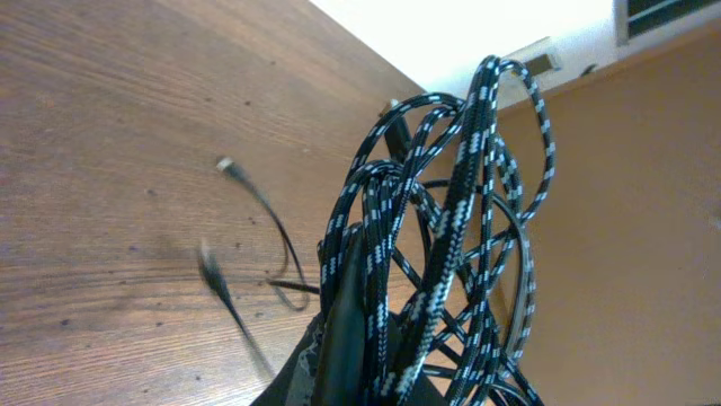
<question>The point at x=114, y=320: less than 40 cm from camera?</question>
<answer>Yes.</answer>
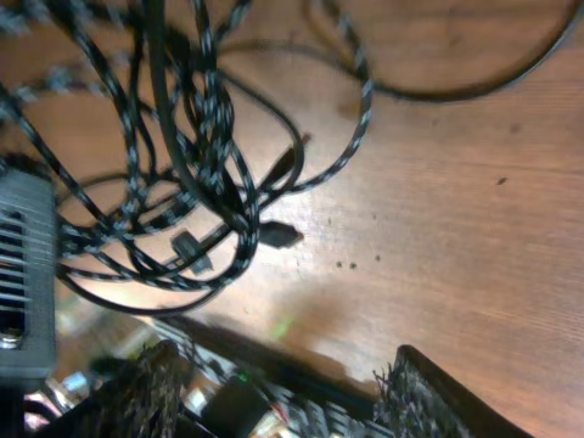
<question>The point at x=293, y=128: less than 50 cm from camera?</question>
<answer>Yes.</answer>
